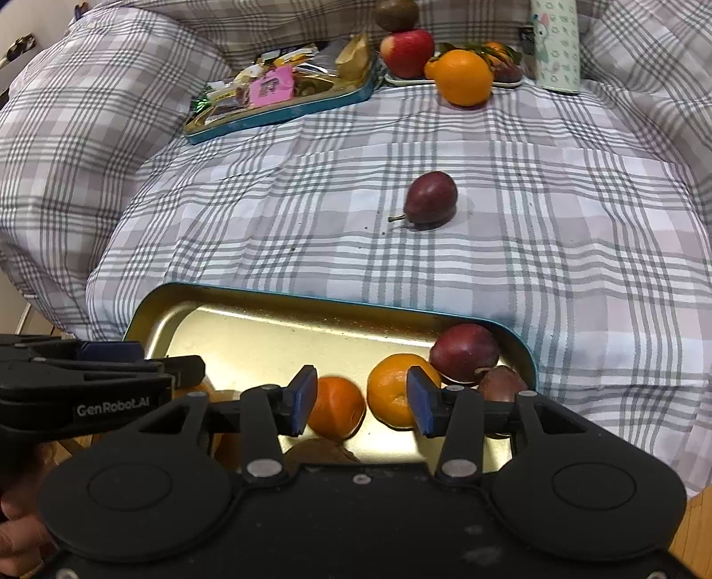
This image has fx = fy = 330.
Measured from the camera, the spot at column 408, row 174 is 28.2cm away.
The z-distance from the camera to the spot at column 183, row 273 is 27.3cm.
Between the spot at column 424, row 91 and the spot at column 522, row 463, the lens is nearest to the spot at column 522, row 463.
